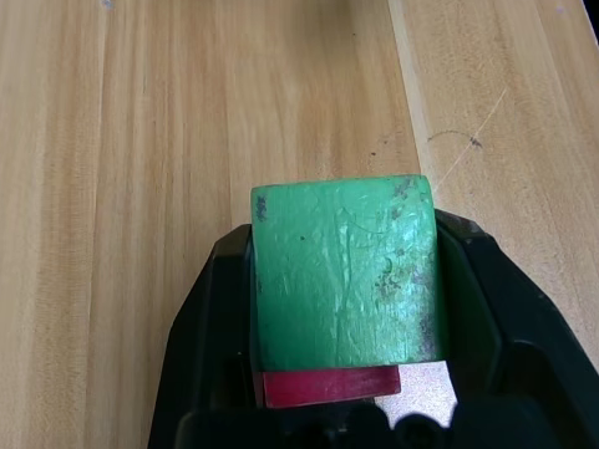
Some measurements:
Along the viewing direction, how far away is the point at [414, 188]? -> 10.9cm.
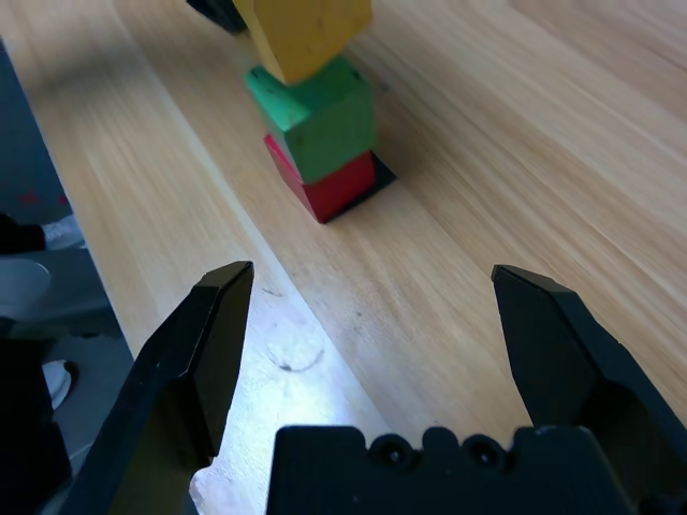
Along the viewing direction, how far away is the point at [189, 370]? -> 8.0cm.
